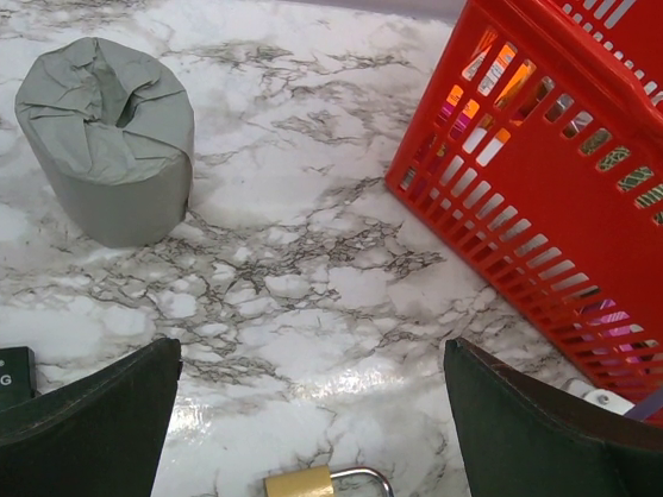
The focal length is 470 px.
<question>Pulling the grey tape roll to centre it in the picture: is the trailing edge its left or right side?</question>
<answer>Left.</answer>
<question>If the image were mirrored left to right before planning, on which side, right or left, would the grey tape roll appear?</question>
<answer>Right.</answer>
